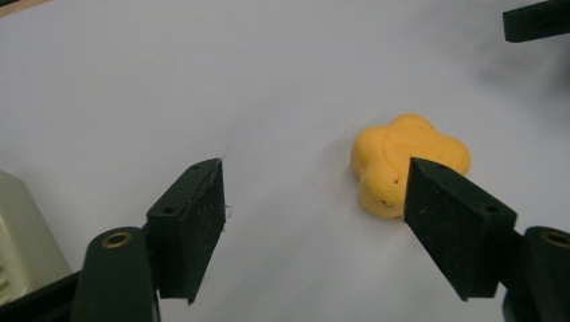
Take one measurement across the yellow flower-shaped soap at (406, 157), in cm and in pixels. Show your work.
Actual size ≈ 5.6 cm
Opposite edges: (359, 188), (441, 134)
Size in pixels = √((441 − 359)² + (188 − 134)²) = 98 px
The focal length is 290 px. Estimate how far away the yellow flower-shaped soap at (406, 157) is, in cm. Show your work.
Depth = focal length × actual size ÷ size in pixels = 290 × 5.6 ÷ 98 = 16.6 cm
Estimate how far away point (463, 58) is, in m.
0.250
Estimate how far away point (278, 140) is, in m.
0.204
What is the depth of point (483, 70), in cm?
24.2
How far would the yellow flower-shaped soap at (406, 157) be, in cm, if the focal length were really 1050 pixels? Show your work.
Depth = focal length × actual size ÷ size in pixels = 1050 × 5.6 ÷ 98 = 60.0 cm
